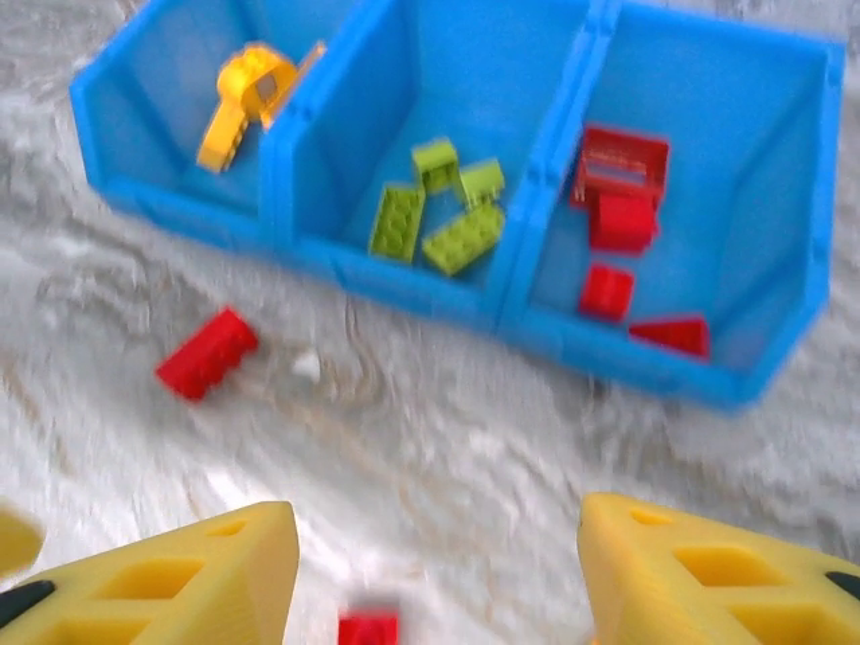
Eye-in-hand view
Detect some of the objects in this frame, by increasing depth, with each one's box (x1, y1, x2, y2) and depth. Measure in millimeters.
red toy brick: [629, 316, 711, 360], 334 mm
red toy brick: [156, 308, 258, 400], 335 mm
red toy brick: [579, 263, 634, 322], 357 mm
red toy brick: [590, 192, 658, 255], 370 mm
blue plastic bin: [500, 4, 844, 408], 377 mm
blue plastic bin: [71, 0, 355, 255], 378 mm
green toy brick: [422, 203, 505, 277], 378 mm
green toy brick: [368, 184, 426, 263], 381 mm
green toy brick: [457, 159, 505, 210], 387 mm
green toy brick: [413, 138, 460, 195], 396 mm
red toy brick: [570, 126, 671, 210], 407 mm
blue plastic bin: [263, 0, 593, 332], 433 mm
yellow toy piece: [198, 43, 325, 173], 434 mm

